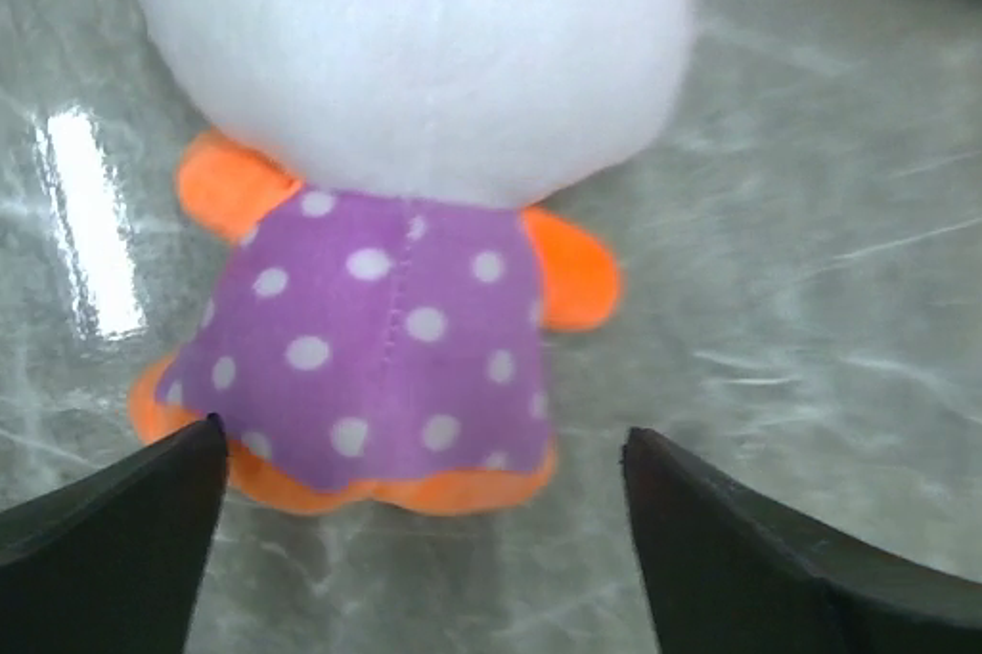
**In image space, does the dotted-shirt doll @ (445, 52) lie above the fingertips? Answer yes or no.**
yes

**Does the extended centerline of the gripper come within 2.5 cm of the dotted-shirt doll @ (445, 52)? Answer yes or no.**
no

